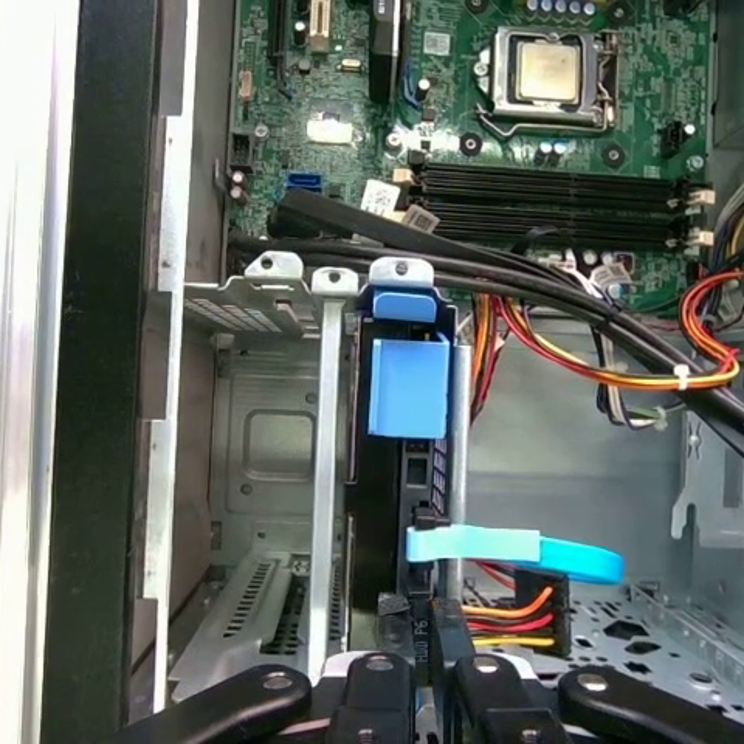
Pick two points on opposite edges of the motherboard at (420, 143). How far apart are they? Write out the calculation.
True size ≈ 24.4 cm
Edges: (233, 137), (705, 154)
Size in the image = √((705 - 233)² + (154 - 137)²) = 472 px
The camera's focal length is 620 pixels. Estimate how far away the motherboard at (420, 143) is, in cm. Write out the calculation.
Distance from the camera = focal length · true size / size in the image = 620 · 24.4 / 472 = 32.1 cm
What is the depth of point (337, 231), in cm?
24.3
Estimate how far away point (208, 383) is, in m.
0.299
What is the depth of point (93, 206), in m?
0.145
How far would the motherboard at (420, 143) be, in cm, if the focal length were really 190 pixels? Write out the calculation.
Distance from the camera = focal length · true size / size in the image = 190 · 24.4 / 472 = 9.8 cm
